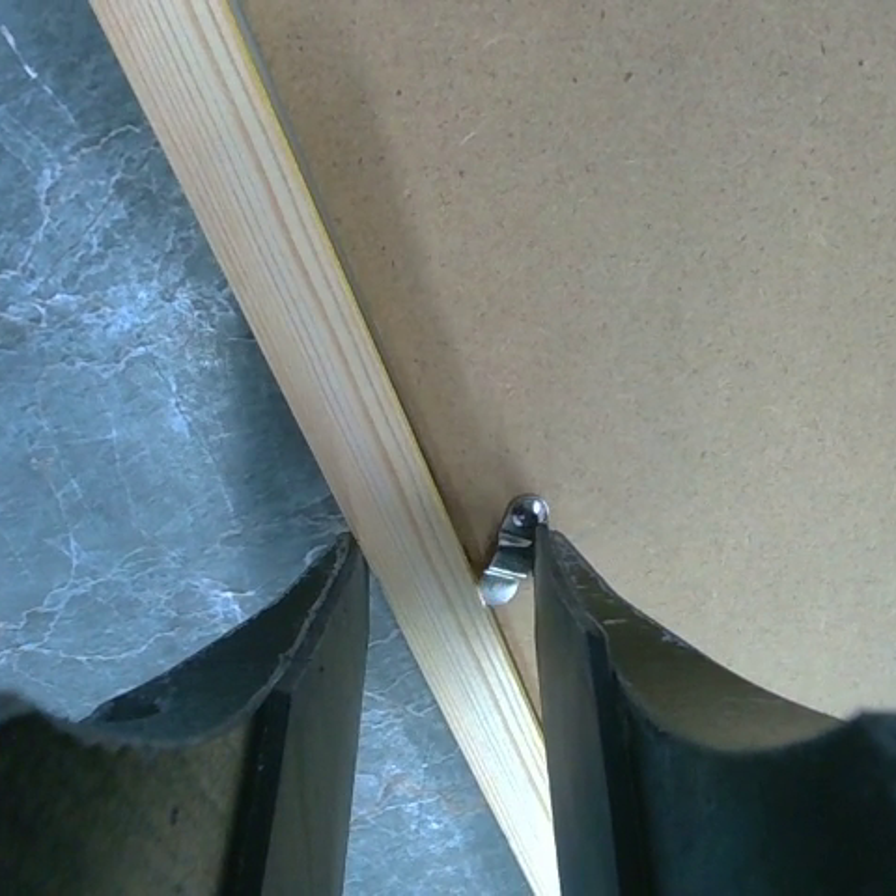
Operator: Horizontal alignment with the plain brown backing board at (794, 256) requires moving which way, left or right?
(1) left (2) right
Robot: (2) right
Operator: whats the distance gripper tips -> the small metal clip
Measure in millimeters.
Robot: 12 mm
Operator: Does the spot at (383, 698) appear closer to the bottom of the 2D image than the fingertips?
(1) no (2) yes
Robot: (2) yes
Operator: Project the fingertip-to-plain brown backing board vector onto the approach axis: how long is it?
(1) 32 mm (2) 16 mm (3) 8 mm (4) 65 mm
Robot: (1) 32 mm
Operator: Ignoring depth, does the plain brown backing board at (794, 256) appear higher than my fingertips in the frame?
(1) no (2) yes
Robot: (2) yes
